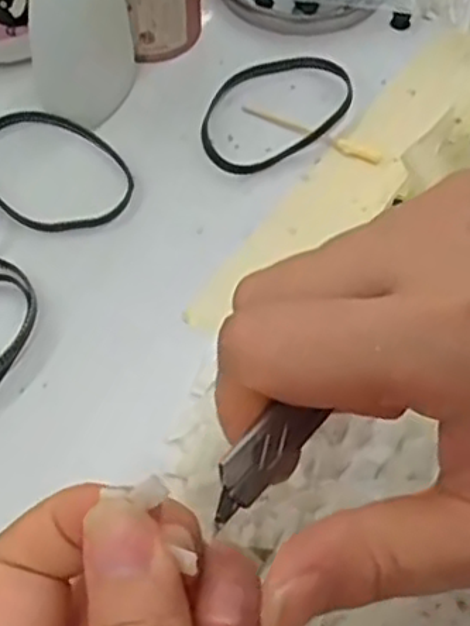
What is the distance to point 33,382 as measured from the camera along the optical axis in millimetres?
261

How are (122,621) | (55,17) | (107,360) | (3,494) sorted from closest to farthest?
(122,621), (3,494), (107,360), (55,17)

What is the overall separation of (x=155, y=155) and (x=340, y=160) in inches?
2.81

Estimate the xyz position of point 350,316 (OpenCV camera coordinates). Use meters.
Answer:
(0.023, 0.001, 0.161)

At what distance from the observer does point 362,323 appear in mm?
159

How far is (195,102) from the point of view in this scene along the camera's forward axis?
1.113 feet

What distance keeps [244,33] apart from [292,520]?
0.222m

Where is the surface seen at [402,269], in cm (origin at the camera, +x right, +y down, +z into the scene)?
(3.4, -0.9, 16.7)

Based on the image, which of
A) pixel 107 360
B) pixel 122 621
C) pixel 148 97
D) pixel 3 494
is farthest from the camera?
pixel 148 97

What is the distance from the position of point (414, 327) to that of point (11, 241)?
18.2cm

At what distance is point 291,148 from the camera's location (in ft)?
1.050

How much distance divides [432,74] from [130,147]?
126mm

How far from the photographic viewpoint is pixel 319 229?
299mm

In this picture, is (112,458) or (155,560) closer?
(155,560)

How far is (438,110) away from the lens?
30.8 centimetres

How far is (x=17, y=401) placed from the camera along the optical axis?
0.841ft

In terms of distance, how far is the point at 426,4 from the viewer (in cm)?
35.2

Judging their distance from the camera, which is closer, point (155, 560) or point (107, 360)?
point (155, 560)

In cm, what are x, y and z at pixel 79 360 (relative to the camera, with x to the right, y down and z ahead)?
(-5.1, 1.6, 26.6)

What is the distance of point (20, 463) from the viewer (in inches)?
9.69

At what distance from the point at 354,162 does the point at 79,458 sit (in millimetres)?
155

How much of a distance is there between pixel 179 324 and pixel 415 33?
6.78 inches

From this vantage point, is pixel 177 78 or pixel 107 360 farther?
pixel 177 78
